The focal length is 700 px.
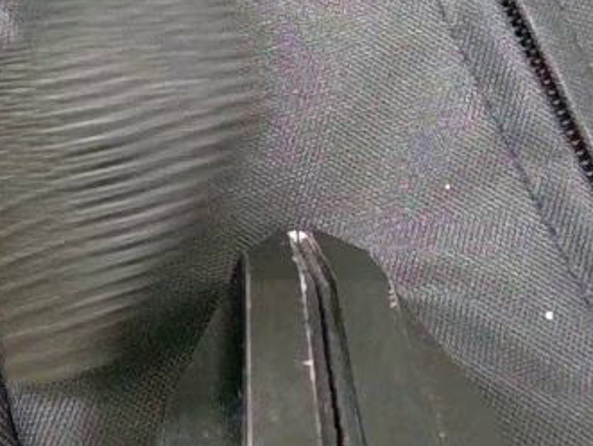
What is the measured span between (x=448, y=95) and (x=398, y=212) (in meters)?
0.019

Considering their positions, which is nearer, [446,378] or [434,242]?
[446,378]

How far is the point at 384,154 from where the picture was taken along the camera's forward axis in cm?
10.2

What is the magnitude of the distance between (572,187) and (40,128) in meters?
0.073

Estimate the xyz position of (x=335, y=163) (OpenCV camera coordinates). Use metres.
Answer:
(0.005, -0.008, 0.101)

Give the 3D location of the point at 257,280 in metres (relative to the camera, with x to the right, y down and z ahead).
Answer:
(-0.005, 0.006, 0.078)

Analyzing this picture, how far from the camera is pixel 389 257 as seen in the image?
0.099 metres

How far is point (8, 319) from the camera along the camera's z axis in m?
0.083

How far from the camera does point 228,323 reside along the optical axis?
0.076m

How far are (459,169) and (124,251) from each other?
49 millimetres

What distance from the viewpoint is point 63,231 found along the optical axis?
3.19 inches

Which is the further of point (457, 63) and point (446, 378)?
point (457, 63)

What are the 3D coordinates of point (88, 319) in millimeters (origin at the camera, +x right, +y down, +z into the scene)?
(-25, 12, 84)

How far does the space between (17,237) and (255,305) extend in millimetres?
31

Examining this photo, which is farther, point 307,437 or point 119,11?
point 119,11

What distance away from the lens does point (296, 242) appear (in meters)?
0.083

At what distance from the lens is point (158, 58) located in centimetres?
8.6

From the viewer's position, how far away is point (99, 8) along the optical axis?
83 mm

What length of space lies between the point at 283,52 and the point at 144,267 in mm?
38

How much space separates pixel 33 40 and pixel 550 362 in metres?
0.080

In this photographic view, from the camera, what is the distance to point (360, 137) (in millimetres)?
102
